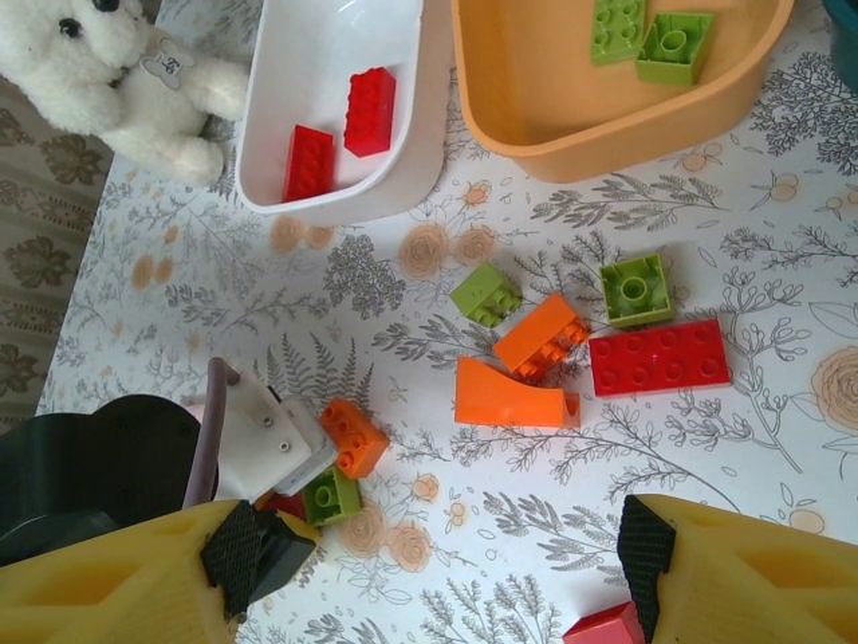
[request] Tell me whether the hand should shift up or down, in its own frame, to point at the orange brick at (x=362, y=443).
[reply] To aim directly at the orange brick at (x=362, y=443), the end effector must shift, in its own frame, down.
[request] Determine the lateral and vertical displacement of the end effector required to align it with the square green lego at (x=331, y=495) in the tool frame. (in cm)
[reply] Shift 6.7 centimeters to the left and 18.0 centimeters down.
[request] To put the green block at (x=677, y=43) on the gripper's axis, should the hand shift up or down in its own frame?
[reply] For pointing at the green block at (x=677, y=43), the required vertical shift in the gripper's own frame is up.
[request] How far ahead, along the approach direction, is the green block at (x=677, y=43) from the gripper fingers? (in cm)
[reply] Close to 26.3 centimeters.
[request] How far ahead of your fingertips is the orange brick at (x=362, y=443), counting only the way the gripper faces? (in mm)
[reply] Looks like 205 millimeters.
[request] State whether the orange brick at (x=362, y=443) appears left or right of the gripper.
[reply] Left, as far as I can tell.
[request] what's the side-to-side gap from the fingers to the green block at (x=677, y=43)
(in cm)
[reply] 14.0 centimeters to the right or so.
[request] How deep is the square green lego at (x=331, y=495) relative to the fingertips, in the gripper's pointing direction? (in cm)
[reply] 19.7 centimeters along the approach axis.
